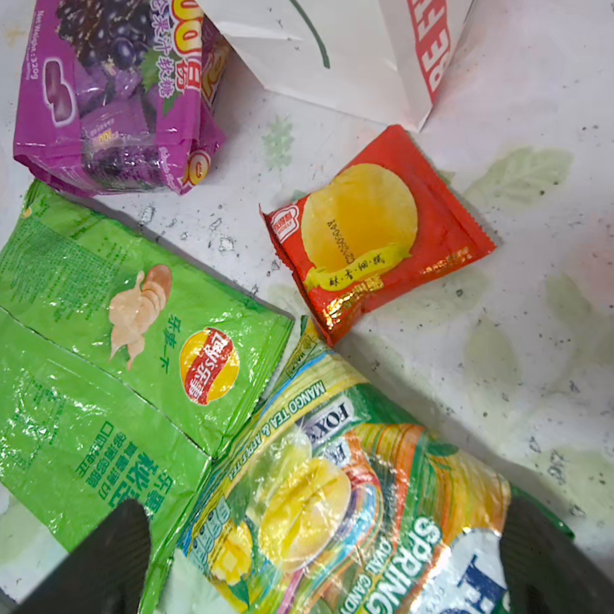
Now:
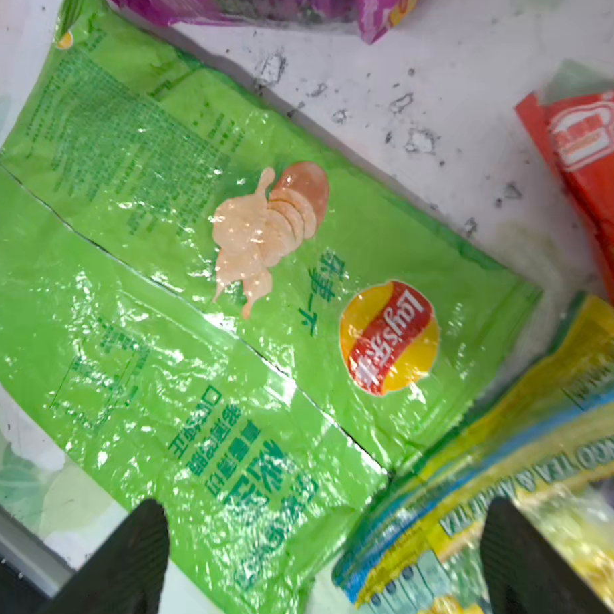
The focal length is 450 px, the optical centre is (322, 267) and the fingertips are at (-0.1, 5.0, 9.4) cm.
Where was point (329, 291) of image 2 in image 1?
[173, 340]
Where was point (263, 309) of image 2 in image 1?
[139, 361]
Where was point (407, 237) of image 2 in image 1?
[216, 300]
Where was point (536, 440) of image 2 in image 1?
[272, 405]
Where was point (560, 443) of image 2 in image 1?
[281, 402]
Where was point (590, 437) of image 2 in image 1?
[294, 394]
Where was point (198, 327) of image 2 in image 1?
[99, 380]
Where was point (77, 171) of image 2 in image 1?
[25, 286]
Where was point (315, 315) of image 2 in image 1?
[167, 359]
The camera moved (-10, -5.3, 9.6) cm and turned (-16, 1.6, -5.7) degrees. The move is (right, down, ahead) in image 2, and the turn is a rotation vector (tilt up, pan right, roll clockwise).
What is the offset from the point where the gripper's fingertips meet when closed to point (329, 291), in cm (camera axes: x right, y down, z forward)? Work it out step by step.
In image 1: (173, 340)
Lens distortion: small
Without the rotation = (173, 340) rotated by (16, -1.6, 5.7) degrees = (159, 198)
Disparity in x = 159 − 329 = -170 px
Pixels from centre = 159 − 322 = -163 px
Depth = (focal length × move right − pixels from centre × move ahead) / disparity = (450 × (-10) − (-163) × 9.6) / (-170) = (-4500 − (-1564.8)) / (-170) = -2935.2 / (-170) = 17.3 cm
Right of the camera = (x − centre x) × depth / focal length = (329 − 322) × 17.3 / 450 = 0.3 cm
Down from the camera = (y − centre y) × depth / focal length = (291 − 267) × 17.3 / 450 = 0.9 cm
From the fingertips = (right, down, depth) − fingertips = (0.3, 0.9, 17.3) − (-0.1, 5.0, 9.4) = (0.4, -4.1, 7.9) cm
Between the fingers? no
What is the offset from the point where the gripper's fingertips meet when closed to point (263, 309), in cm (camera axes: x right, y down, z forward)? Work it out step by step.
In image 1: (139, 361)
Lens distortion: small
Without the rotation = (139, 361) rotated by (16, -1.6, 5.7) degrees = (124, 215)
Disparity in x = 124 − 263 = -139 px
Pixels from centre = 124 − 322 = -198 px
Depth = (focal length × move right − pixels from centre × move ahead) / disparity = (450 × (-10) − (-198) × 9.6) / (-139) = (-4500 − (-1900.8)) / (-139) = -2599.2 / (-139) = 18.7 cm
Right of the camera ≈ -2.5 cm
Down from the camera ≈ 1.6 cm
From the fingertips = (right, down, depth) − fingertips = (-2.5, 1.6, 18.7) − (-0.1, 5.0, 9.4) = (-2.4, -3.4, 9.3) cm
Between the fingers? no
